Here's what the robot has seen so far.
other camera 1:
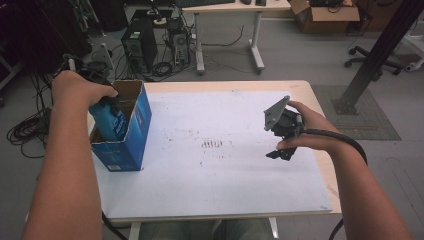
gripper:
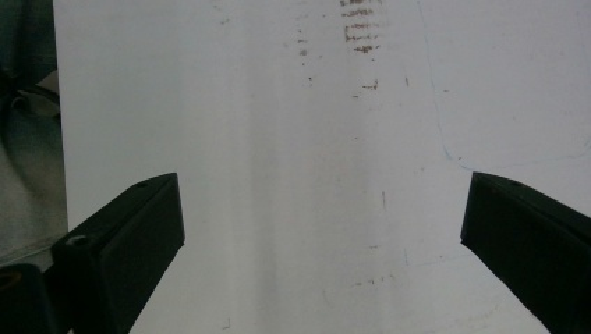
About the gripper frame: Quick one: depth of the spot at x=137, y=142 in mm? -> 225 mm
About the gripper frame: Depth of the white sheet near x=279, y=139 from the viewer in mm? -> 244 mm
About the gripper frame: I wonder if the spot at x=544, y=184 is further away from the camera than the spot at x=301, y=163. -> Yes
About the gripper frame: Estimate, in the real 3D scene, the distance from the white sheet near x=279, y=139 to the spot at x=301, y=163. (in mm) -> 26 mm
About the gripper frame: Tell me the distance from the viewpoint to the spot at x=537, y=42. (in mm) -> 296 mm
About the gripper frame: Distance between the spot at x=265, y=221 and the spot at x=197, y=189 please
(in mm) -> 57 mm
